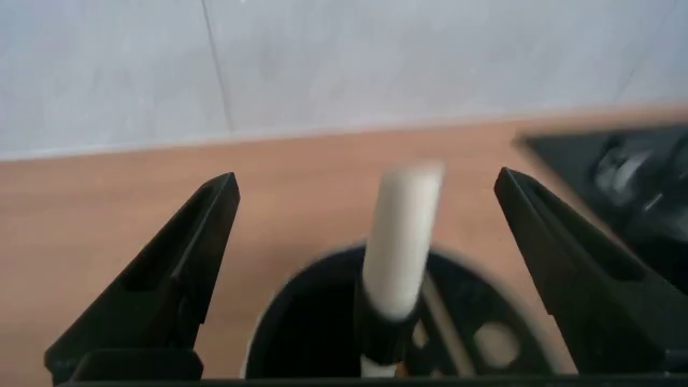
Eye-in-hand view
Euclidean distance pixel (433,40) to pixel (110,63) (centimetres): 52
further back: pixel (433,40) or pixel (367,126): pixel (367,126)
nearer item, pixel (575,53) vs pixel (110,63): pixel (110,63)
